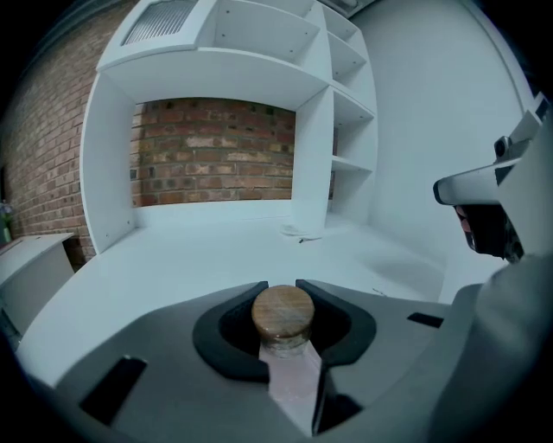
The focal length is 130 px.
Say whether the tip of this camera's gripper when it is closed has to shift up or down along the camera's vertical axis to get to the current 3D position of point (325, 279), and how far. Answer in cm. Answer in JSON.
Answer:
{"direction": "down", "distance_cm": 5.5}

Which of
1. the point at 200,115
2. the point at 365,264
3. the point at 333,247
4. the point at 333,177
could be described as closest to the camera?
the point at 365,264

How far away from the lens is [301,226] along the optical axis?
0.497 m

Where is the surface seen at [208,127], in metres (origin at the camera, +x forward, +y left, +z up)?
(0.447, 0.293, 0.392)

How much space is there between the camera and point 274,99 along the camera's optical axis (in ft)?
1.364

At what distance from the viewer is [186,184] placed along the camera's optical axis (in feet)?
1.576

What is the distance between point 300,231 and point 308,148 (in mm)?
314

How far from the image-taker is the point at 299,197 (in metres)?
0.547

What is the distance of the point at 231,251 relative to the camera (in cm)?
29.8

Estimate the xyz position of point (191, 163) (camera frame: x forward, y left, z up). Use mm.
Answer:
(465, 363, 239)

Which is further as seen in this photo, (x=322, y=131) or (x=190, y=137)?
(x=190, y=137)

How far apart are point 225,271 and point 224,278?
20 mm

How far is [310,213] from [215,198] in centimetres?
41.3

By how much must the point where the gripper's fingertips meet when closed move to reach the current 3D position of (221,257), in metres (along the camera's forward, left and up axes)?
(0.160, 0.132, -0.030)

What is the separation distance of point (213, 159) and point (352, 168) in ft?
1.934

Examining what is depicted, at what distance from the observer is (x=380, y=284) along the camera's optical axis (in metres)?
0.193

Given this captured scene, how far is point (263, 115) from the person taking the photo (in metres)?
0.519

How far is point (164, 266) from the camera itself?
0.208m

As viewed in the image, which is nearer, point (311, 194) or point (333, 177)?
point (311, 194)

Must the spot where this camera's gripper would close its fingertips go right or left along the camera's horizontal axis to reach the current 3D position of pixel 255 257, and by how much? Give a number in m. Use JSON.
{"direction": "left", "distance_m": 0.057}

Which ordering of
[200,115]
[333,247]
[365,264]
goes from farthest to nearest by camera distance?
1. [200,115]
2. [333,247]
3. [365,264]

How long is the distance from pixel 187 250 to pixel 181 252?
14 millimetres

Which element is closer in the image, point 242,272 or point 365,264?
point 242,272

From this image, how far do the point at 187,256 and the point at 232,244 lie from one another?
0.116m

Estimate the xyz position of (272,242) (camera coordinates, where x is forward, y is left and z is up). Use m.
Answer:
(0.356, 0.014, -0.063)

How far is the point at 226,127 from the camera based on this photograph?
477 mm

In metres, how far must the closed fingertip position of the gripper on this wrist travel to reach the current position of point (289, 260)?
0.169
